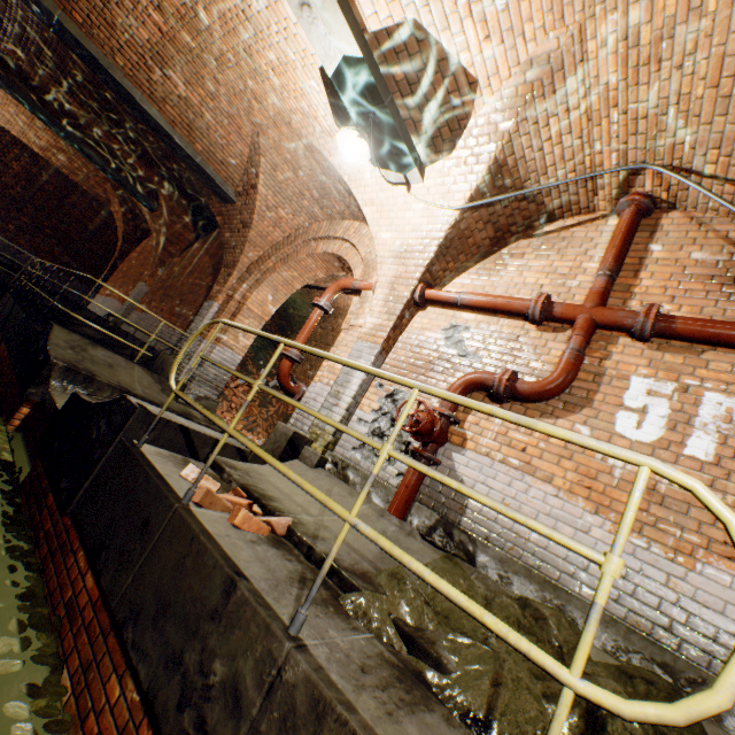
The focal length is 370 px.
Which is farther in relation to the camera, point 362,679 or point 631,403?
point 631,403

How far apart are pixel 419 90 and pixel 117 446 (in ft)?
15.2

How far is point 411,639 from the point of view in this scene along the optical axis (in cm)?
211

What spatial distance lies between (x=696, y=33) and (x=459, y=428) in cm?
377

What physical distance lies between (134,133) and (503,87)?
8826 mm

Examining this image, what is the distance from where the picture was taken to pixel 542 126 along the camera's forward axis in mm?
3816

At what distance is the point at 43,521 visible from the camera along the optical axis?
3361mm

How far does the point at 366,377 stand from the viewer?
5039 mm

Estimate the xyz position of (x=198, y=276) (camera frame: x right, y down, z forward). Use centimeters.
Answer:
(-468, -252, 1015)

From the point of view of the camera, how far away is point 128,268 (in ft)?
46.4

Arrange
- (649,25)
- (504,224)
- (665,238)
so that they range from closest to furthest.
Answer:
(649,25) < (665,238) < (504,224)

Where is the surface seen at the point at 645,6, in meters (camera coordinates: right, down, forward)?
(2.11, -2.74, 2.79)

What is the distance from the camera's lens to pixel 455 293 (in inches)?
191

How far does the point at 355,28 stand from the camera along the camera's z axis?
141 inches

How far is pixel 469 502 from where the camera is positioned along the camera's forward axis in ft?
12.1

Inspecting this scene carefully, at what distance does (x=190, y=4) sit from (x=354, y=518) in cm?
657

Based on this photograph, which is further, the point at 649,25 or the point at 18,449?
the point at 18,449

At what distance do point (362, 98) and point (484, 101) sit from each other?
1.34 m

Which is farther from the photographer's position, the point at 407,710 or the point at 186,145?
the point at 186,145

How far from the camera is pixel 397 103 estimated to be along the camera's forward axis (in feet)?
13.6

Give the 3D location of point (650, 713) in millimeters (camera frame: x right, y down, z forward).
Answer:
(787, 962, 1021)

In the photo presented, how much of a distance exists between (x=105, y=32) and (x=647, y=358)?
28.4ft

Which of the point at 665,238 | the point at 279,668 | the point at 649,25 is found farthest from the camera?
the point at 665,238
